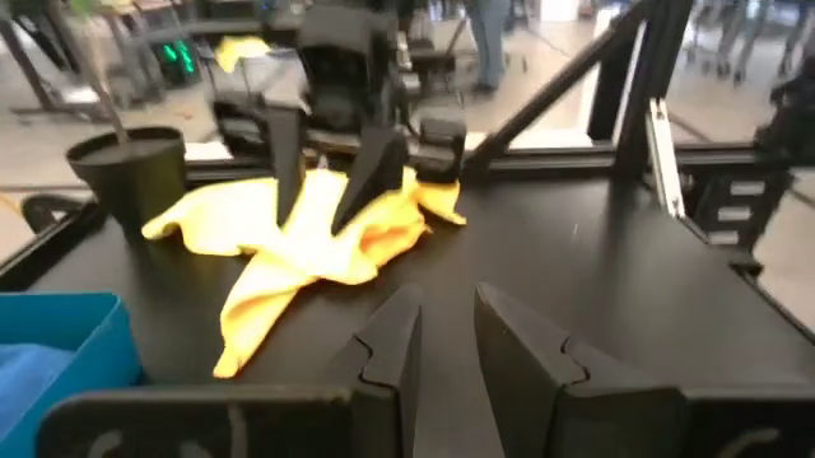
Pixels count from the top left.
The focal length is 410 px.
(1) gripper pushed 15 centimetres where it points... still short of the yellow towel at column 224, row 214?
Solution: Yep
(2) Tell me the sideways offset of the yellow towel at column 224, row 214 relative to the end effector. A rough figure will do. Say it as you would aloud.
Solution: Left: twenty-two centimetres
